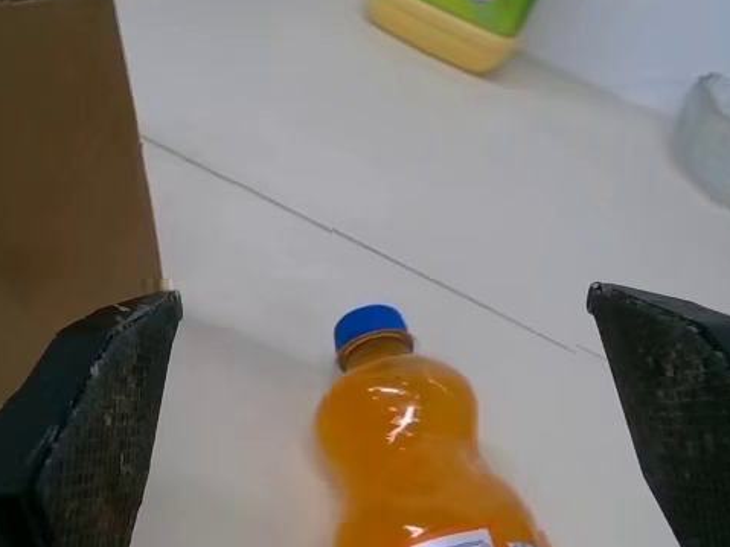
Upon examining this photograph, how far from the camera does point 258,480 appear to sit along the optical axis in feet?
0.683

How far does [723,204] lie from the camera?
0.507 m

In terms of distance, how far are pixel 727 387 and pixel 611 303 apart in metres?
0.029

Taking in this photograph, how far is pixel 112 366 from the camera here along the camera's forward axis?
0.237 feet

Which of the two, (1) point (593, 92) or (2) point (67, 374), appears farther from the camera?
(1) point (593, 92)

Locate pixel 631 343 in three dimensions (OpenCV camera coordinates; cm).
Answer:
(4.0, 1.0, 9.3)

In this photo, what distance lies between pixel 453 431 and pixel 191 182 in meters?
0.192

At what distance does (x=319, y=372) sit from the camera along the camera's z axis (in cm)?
24.7

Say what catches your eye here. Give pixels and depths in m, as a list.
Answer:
- bottle (432, 499): 0.171 m

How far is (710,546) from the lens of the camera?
0.246ft

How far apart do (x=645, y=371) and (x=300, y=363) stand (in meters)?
0.174

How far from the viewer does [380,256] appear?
12.44 inches

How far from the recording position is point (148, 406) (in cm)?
8.5

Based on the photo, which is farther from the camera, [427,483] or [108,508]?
[427,483]

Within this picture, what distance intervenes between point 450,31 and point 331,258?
0.294 m

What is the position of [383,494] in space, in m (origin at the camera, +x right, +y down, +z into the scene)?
(0.005, 0.064, 0.175)

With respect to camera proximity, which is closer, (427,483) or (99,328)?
(99,328)

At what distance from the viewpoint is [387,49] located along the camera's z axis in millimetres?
513
